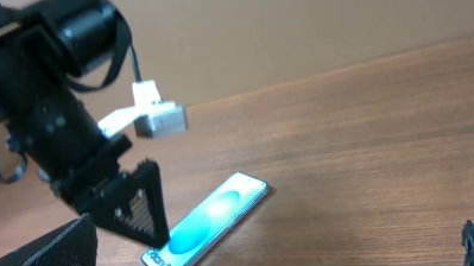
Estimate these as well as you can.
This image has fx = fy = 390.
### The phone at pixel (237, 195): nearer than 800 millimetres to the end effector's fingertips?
Yep.

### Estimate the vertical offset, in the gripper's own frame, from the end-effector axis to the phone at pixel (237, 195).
Down by 210 millimetres.

